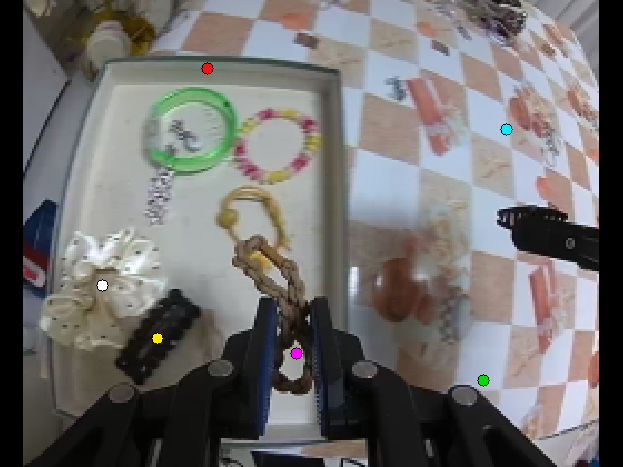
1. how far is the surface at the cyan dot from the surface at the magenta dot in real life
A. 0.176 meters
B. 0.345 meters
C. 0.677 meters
B
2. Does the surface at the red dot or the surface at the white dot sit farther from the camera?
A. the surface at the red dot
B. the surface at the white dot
A
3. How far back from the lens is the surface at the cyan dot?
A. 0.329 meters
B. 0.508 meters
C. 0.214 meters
A
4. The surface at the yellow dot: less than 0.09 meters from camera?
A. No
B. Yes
A
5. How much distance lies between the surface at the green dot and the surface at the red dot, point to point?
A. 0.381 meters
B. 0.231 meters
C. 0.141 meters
A
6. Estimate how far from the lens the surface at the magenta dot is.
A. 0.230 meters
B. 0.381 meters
A
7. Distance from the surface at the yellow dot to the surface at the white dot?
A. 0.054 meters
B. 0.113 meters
A
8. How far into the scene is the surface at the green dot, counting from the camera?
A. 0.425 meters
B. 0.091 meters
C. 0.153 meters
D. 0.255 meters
D
